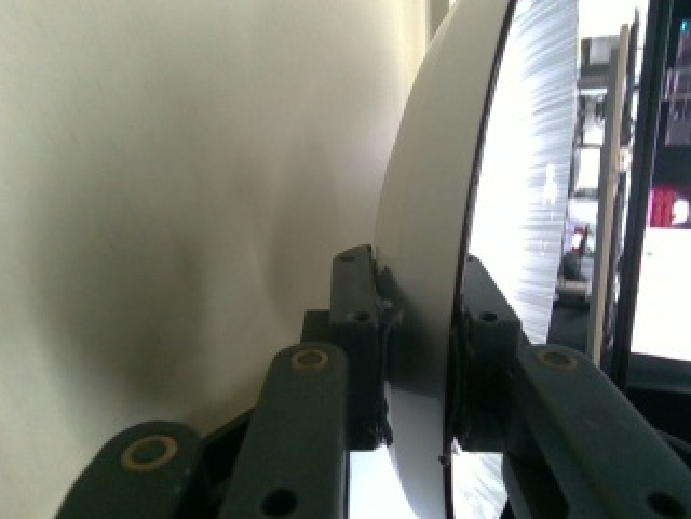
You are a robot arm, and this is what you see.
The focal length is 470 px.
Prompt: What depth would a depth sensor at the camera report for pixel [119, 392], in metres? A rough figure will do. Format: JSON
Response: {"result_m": 0.11}

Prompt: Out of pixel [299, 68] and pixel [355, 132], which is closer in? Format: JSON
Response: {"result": "pixel [299, 68]"}

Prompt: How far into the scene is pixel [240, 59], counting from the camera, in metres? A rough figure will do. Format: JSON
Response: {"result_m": 0.13}

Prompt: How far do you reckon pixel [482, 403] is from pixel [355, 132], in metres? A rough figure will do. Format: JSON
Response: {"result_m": 0.13}

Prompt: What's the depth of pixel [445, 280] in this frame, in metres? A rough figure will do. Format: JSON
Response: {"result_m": 0.07}

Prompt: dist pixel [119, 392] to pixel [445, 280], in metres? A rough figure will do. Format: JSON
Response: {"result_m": 0.08}

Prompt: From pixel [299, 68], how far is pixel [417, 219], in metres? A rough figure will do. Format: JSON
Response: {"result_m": 0.09}

